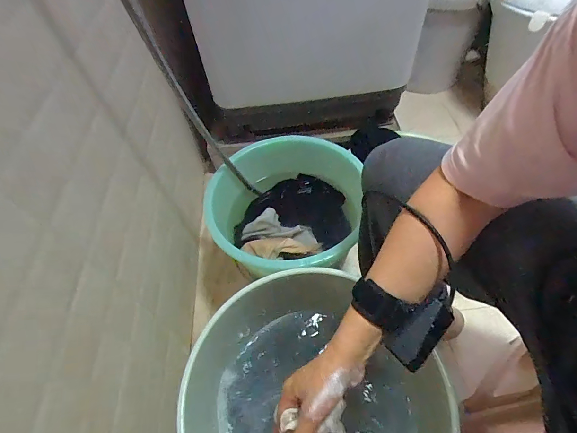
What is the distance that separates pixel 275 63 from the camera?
0.73 metres

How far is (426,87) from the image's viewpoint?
1.25 metres

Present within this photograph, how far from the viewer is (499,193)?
0.992ft

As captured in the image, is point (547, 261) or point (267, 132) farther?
point (267, 132)

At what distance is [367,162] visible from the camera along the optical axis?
46.2 centimetres

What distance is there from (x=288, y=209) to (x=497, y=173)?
0.53 metres

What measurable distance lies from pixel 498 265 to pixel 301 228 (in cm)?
39.6

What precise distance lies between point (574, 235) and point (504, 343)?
1.473 feet

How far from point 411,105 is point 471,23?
31.5cm

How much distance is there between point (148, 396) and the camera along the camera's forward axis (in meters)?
0.54

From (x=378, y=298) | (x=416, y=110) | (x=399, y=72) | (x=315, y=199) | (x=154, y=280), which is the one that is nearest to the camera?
(x=378, y=298)

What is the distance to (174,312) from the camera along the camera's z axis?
2.526 feet

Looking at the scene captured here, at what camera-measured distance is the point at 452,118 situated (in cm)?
135.2

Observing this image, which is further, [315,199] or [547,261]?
[315,199]

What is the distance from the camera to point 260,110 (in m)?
0.94

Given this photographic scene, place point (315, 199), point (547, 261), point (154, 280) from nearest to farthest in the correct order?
point (547, 261) → point (154, 280) → point (315, 199)

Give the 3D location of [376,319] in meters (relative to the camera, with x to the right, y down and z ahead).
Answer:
(0.092, 0.107, 0.337)

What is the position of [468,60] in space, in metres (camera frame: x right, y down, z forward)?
(0.692, -0.597, 1.244)

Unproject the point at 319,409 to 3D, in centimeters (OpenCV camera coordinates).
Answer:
(3.0, 19.1, 32.0)

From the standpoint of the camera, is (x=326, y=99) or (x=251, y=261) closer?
(x=251, y=261)

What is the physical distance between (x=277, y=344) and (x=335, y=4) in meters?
0.61

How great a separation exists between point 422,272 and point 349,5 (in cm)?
52.7

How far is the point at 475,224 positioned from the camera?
341mm
